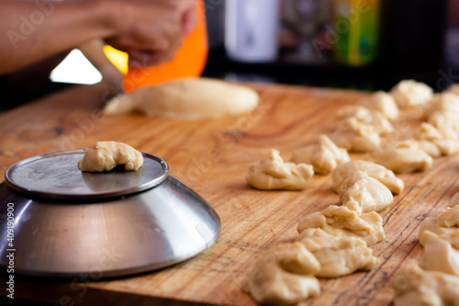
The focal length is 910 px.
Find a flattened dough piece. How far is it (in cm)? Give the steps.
Location: (186, 100)
Edge pixels: (106, 106), (258, 96)
Span in pixels = √((258 - 106)² + (106 - 96)²) = 152 px
Real span ≈ 23.0 cm
Depth = focal length · real span / span in pixels = 910 · 23.0 / 152 = 137.7 cm
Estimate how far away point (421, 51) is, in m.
1.780
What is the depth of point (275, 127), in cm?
132.2
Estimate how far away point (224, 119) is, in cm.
136.3
